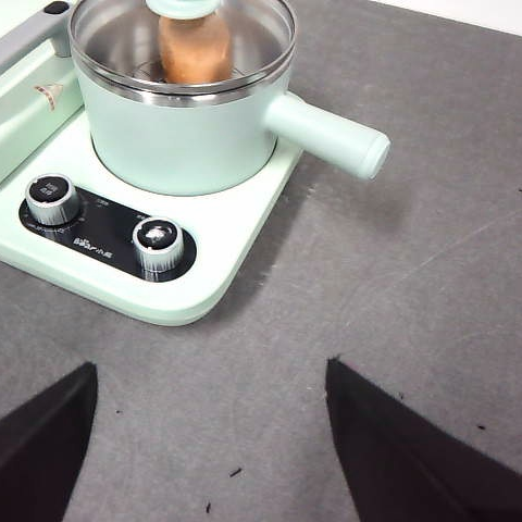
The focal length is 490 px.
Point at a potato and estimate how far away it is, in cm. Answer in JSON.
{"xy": [193, 47], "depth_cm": 33.5}
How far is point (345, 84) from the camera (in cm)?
54.7
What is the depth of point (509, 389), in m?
0.341
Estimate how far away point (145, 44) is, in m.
0.379
